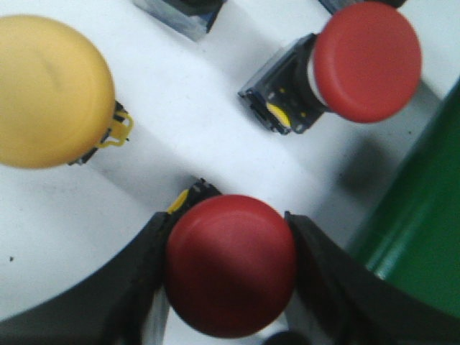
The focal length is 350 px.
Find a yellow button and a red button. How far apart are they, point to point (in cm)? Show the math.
Yellow button: at (47, 89), depth ≈ 8.6 cm
Red button: at (230, 264), depth ≈ 9.8 cm
Gap across the image ≈ 6.4 cm
Depth gap = 9.8 − 8.6 = 1.2 cm
Straight-line distance = √(gap across the image² + depth gap²) = √(6.4² + 1.2²) = 6.5 cm
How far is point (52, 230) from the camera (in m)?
0.157
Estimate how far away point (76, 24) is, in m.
0.156
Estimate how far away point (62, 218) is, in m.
0.158
